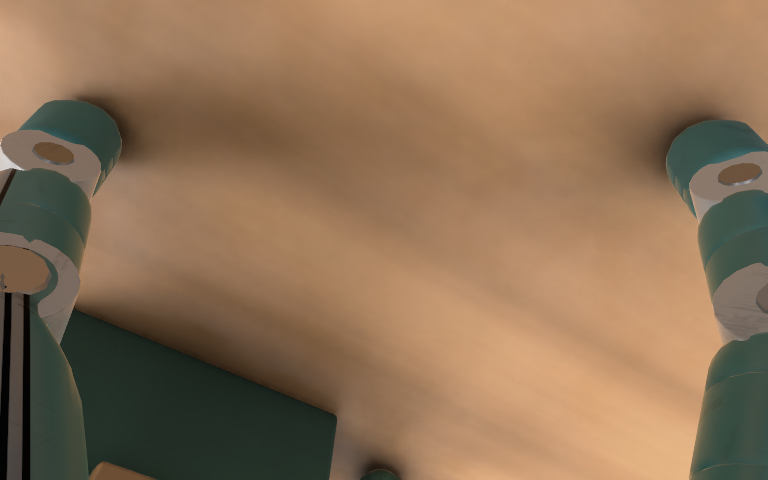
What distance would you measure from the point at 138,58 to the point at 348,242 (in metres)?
0.065

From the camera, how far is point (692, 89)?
0.363 feet

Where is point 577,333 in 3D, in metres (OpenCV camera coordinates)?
(0.056, 0.027, 0.144)

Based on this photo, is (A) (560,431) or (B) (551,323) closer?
(B) (551,323)

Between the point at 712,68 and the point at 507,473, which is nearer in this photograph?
the point at 712,68

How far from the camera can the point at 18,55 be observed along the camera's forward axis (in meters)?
0.111

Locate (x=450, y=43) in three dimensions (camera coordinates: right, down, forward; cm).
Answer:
(1.4, -4.3, 10.7)

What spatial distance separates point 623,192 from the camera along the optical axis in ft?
0.403

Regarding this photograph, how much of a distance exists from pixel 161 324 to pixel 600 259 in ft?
0.413

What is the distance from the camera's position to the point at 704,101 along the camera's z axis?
0.367 feet

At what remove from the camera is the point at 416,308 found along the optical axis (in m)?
0.141

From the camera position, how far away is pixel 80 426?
0.061 m

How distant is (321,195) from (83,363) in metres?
0.078

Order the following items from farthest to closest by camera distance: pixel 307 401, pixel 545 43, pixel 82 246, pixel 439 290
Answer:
pixel 307 401, pixel 439 290, pixel 545 43, pixel 82 246

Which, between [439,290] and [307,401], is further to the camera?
[307,401]

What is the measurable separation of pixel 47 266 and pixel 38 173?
0.024 m

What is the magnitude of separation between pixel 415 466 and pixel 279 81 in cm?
13.5

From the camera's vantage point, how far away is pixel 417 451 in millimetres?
170

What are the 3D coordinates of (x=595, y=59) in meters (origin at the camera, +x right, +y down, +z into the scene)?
(0.046, -0.039, 0.108)

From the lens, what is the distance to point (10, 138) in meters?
0.090

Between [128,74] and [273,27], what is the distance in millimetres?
35

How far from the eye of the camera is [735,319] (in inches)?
2.64

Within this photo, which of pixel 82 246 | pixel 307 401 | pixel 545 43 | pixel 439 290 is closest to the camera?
pixel 82 246
